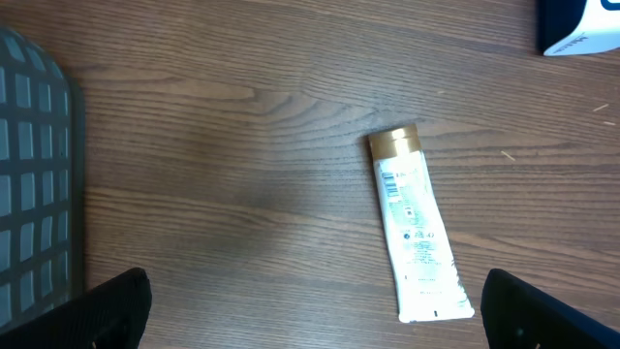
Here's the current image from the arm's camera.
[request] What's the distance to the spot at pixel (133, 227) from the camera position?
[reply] 32.5 cm.
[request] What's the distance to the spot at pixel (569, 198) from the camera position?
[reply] 36.3 cm.
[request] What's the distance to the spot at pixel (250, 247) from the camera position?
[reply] 33.6 cm.
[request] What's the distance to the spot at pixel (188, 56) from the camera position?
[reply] 31.8 cm.
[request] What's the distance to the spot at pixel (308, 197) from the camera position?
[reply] 33.7 cm.
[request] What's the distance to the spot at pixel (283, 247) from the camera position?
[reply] 33.9 cm.
